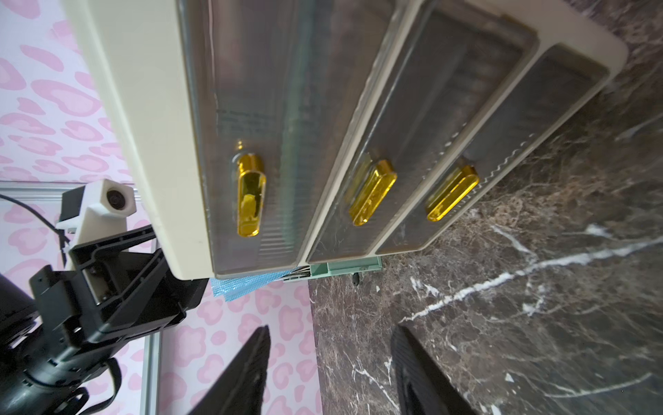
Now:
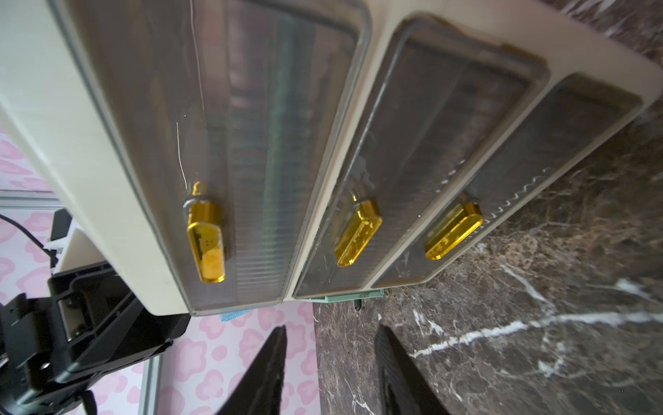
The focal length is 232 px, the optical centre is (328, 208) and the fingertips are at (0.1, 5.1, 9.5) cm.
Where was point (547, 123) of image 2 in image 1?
[534, 90]
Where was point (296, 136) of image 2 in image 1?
[334, 94]
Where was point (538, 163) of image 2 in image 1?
[526, 128]
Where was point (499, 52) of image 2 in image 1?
[500, 22]
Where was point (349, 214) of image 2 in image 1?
[366, 174]
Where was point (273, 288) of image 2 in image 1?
[288, 254]
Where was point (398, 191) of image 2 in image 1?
[408, 153]
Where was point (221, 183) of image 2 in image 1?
[265, 139]
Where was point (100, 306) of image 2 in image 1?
[121, 276]
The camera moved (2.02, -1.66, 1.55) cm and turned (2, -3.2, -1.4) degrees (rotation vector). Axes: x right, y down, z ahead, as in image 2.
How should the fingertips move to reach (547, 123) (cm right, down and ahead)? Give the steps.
Match in image 1: (534, 90)
Lens distortion: small, but non-square pixels can throw off triangulation
Depth ~ 10.4 cm
Right of the camera ~ 9.8 cm
Down from the camera ~ -3.6 cm
Offset = (right, down, depth) - fingertips = (9.8, -3.6, 10.4) - (0.1, 5.1, 9.5) = (9.7, -8.7, 0.9) cm
Between the fingers? no
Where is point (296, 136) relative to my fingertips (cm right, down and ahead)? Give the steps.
Match in image 1: (334, 94)
Lens distortion: small
Corrected for the turn = (334, 94) rotated by (-2, 3.2, 1.4) degrees = (349, 104)
Parallax in x = 349 - 296 = 53 px
Pixels from centre = 349 - 328 = 21 px
Depth = (focal length * move right - pixels from centre * move ahead) / parallax = (232 * 2.02 - 21 * 1.55) / 53 = (468.64 - 32.55) / 53 = 436.09 / 53 = 8.2 cm
Right of the camera ~ -1.1 cm
Down from the camera ~ -2.4 cm
Offset = (right, down, depth) - fingertips = (-1.1, -2.4, 8.2) - (0.1, 5.1, 9.5) = (-1.2, -7.5, -1.3) cm
Between the fingers? no
